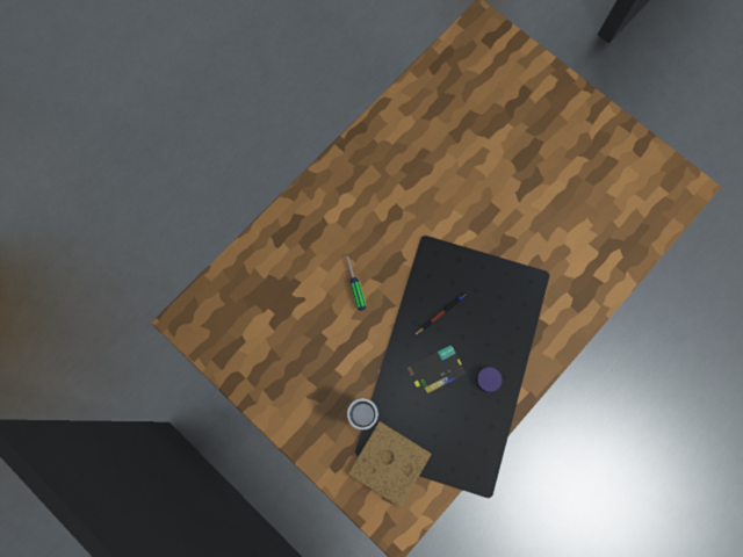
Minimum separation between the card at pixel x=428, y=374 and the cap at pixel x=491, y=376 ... 1.9 centimetres
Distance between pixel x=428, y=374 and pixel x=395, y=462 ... 15.6 centimetres
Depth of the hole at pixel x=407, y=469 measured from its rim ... 0.4 centimetres
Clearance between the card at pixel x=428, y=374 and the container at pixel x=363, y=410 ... 8.1 centimetres
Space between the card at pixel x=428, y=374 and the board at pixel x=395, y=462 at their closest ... 7.4 centimetres
